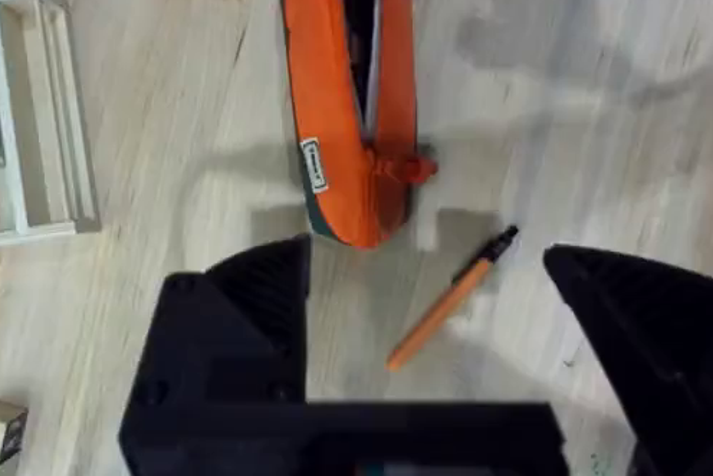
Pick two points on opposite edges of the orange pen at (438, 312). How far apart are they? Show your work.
Actual size ≈ 14.8 cm
Edge pixels: (389, 368), (515, 226)
Size in the image = sqrt((515 - 389)^2 + (368 - 226)^2) = 190 px
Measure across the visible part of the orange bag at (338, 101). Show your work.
Actual size ≈ 8.4 cm
Edge pixels: (293, 107), (414, 91)
Size in the image = sqrt((414 - 293)^2 + (107 - 91)^2) = 122 px
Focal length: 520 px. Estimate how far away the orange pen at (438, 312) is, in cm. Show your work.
Distance = focal length * actual size / size in the image = 520 * 14.8 / 190 = 40.5 cm
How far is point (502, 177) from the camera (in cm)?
41.0
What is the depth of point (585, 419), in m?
0.411
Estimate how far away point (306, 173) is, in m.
0.385
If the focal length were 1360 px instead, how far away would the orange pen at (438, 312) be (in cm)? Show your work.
Distance = focal length * actual size / size in the image = 1360 * 14.8 / 190 = 105.9 cm
